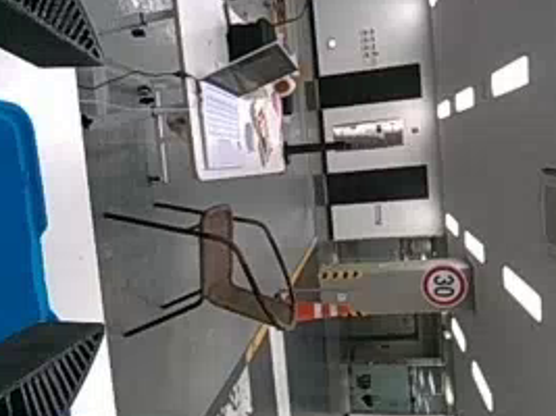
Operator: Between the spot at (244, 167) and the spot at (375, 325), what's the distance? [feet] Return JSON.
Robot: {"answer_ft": 31.6}
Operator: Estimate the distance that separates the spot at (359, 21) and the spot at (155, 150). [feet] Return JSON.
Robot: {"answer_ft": 22.4}
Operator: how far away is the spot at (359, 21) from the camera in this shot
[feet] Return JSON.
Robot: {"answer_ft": 26.8}
